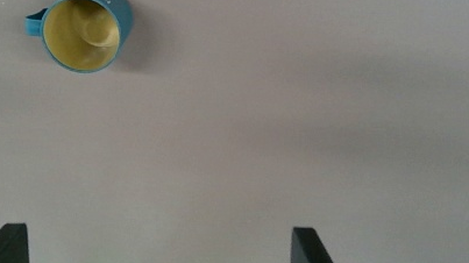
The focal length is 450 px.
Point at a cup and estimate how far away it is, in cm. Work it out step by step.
Location: (83, 29)
Endpoints: (48, 51), (130, 7)
Size in pixels = √((130 − 48)² + (51 − 7)²) = 93 px
True size ≈ 10.7 cm
Depth = focal length × true size ÷ size in pixels = 450 × 10.7 ÷ 93 = 51.8 cm
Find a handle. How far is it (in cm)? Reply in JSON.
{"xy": [34, 19], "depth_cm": 47.8}
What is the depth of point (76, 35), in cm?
54.7
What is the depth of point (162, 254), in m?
0.66
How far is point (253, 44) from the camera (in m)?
0.56
